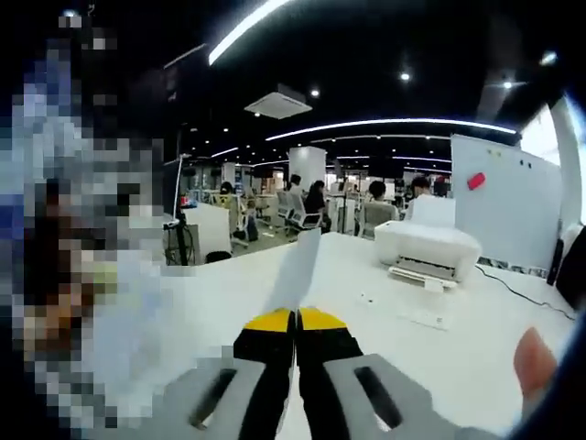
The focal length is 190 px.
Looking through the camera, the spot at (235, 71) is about 212.5 centimetres away.
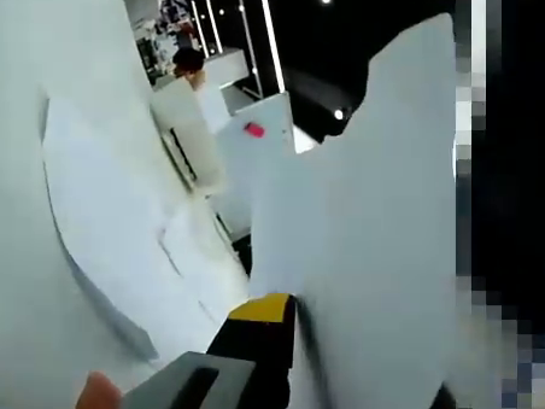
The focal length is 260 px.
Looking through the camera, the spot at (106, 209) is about 19.5 centimetres away.
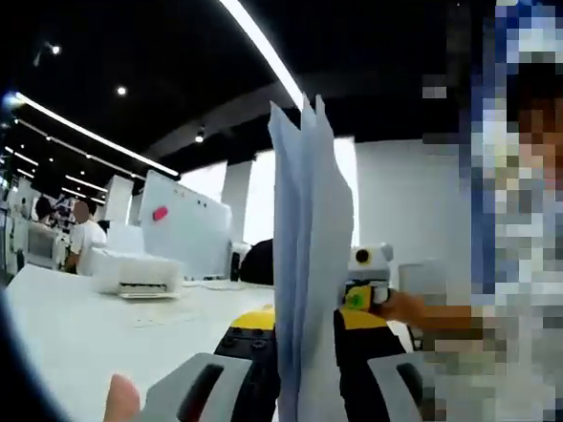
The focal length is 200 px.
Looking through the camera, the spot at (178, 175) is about 455.8 centimetres away.
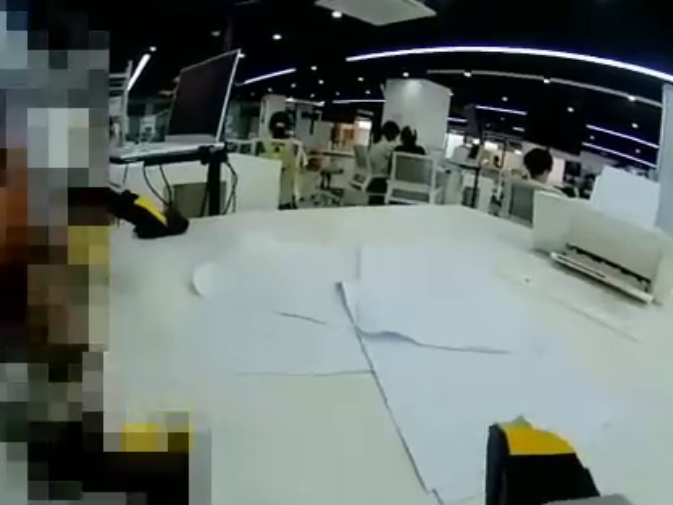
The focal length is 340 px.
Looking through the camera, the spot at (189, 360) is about 24.2 centimetres away.
